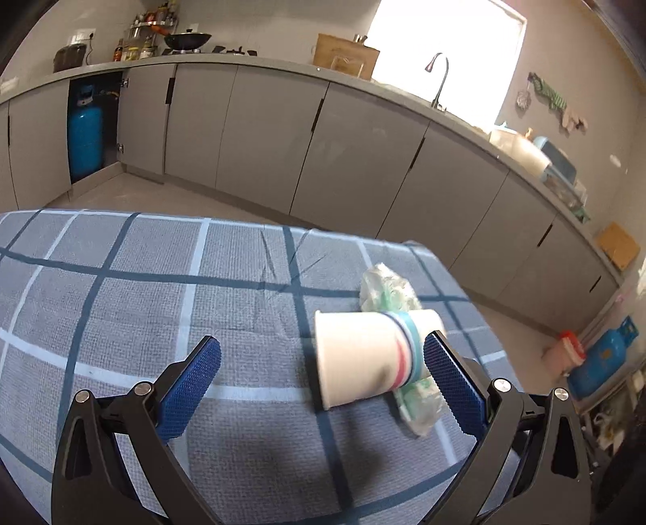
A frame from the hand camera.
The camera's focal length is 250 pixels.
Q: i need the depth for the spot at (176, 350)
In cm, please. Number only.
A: 16.0
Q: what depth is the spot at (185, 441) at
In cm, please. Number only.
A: 11.4
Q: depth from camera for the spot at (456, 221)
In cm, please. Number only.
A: 101.9
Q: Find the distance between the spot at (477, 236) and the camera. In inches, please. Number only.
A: 40.4
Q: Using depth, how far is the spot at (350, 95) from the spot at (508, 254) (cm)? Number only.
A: 107.8
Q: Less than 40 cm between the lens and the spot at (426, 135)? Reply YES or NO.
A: NO
